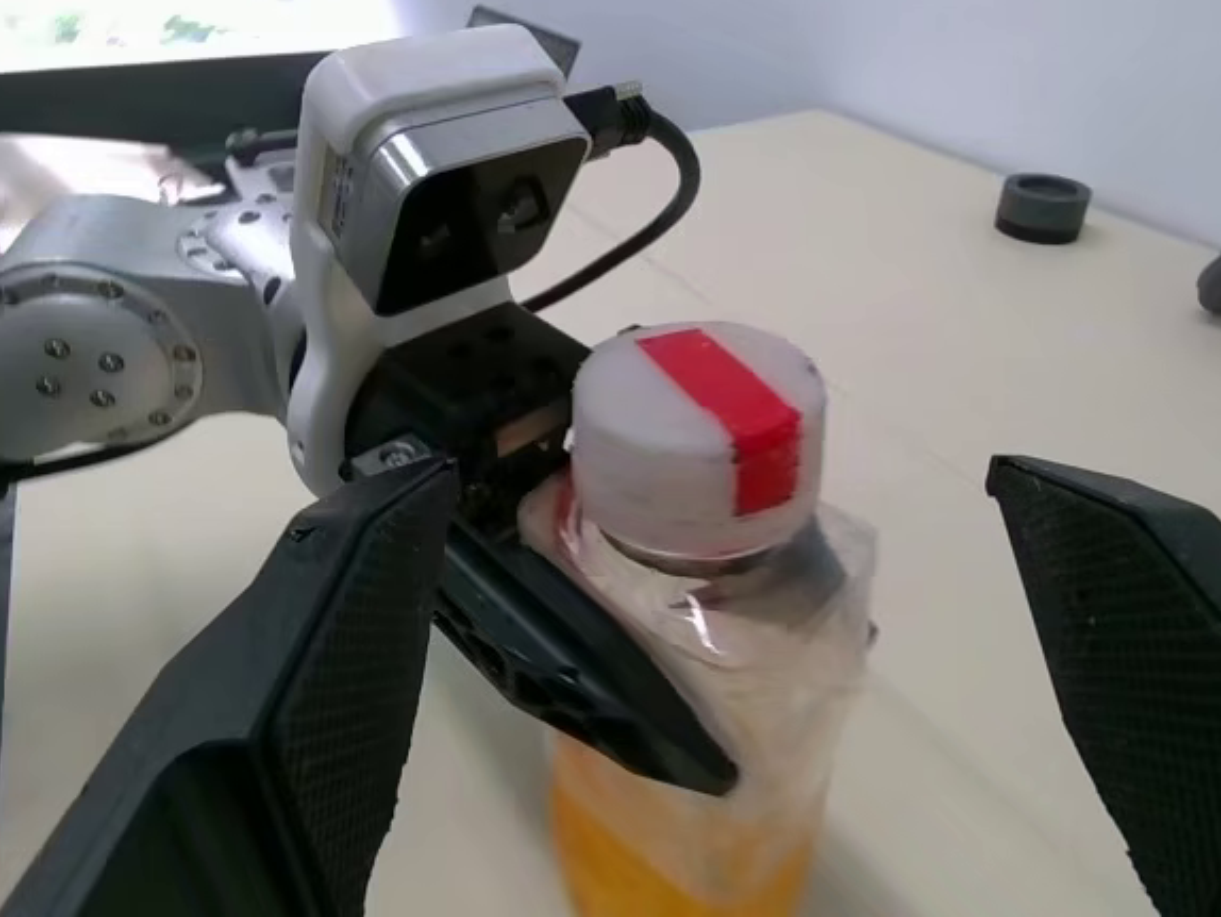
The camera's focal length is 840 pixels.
Find the true width of the cap seen at (700, 418). Roughly is fine. Answer: about 3 centimetres
From this vantage point, how far off is the cap seen at (700, 418)? Roughly is fine. Answer: about 11 centimetres
